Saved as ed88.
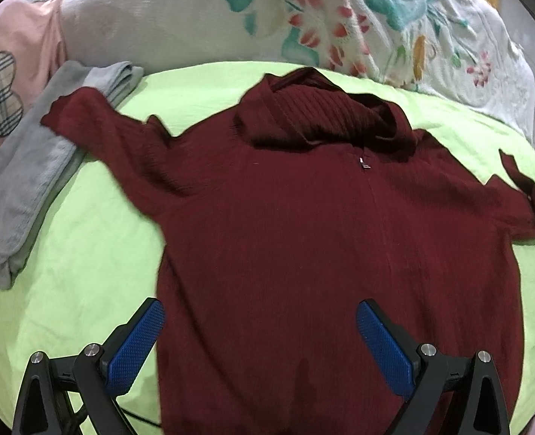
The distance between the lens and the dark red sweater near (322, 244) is 21.2 centimeters.
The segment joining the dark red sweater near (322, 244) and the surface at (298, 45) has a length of 41.1 centimeters.
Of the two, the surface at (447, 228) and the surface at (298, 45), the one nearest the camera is the surface at (447, 228).
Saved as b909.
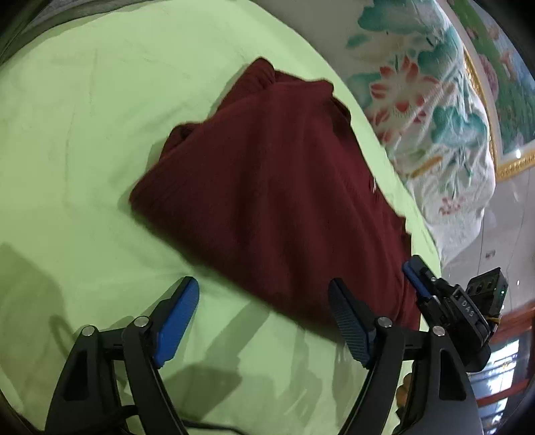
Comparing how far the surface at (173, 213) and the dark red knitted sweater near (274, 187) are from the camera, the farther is the dark red knitted sweater near (274, 187).
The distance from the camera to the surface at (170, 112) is 12.2 centimeters.
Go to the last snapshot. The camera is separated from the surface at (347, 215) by 16.3 centimeters.
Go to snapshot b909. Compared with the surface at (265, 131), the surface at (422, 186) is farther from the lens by 34.6 centimeters.
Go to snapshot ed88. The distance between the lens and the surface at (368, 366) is 14.6 centimeters.
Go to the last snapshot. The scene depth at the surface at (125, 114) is 10.0 centimeters.
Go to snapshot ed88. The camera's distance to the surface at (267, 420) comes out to 12.1 centimeters.
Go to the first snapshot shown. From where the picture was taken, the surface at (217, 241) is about 20.8 centimeters away.
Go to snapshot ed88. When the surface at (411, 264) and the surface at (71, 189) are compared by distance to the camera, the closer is the surface at (411, 264).
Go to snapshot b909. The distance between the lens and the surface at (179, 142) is 11.0 centimeters.
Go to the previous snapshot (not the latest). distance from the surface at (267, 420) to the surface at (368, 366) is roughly 9.0 centimeters
